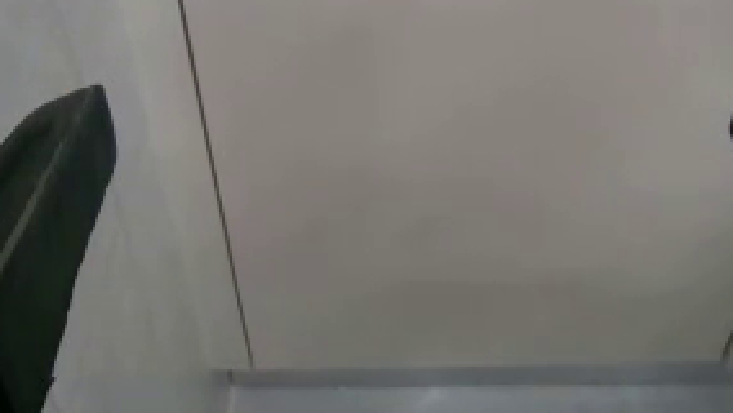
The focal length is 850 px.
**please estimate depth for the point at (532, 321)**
The depth is 66.6 cm.

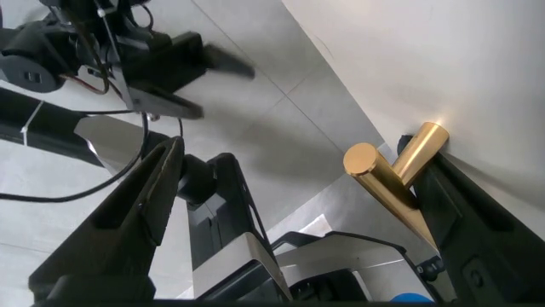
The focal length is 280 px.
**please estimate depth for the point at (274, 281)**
The depth is 41.9 cm.

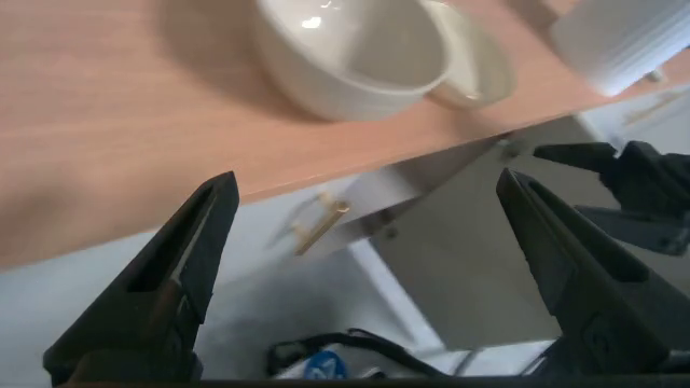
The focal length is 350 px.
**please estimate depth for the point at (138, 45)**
The depth is 20.1 cm.

